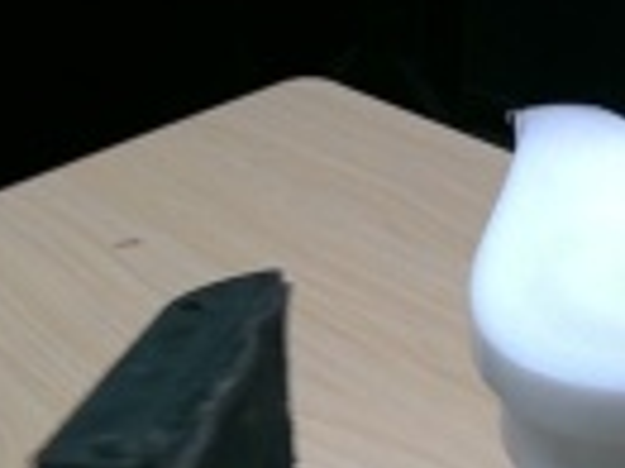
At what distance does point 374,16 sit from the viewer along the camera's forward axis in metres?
1.654

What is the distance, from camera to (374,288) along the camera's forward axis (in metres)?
0.534

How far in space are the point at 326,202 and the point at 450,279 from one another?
11.0 cm

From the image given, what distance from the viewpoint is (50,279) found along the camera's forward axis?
575mm

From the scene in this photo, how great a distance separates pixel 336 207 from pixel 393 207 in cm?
3.3

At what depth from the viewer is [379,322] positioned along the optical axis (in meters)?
0.509

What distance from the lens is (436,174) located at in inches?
25.01

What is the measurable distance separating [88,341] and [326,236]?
0.140 meters

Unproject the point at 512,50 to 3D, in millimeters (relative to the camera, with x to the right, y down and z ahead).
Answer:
(359, -327, 1830)

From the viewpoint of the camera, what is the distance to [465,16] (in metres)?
1.726

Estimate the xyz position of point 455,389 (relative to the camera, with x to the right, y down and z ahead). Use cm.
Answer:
(6.5, 7.0, 46.0)

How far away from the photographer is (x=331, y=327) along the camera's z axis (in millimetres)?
511

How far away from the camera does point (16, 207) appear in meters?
0.648

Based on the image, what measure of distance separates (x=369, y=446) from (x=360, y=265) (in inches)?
5.58

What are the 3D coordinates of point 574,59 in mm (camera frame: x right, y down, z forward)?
(455, -303, 1762)

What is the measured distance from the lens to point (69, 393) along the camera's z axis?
1.600ft
